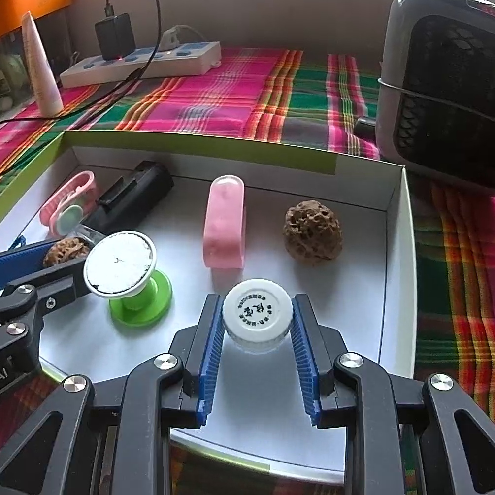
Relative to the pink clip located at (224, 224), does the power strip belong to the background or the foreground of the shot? the background
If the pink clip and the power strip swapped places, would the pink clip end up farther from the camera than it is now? yes
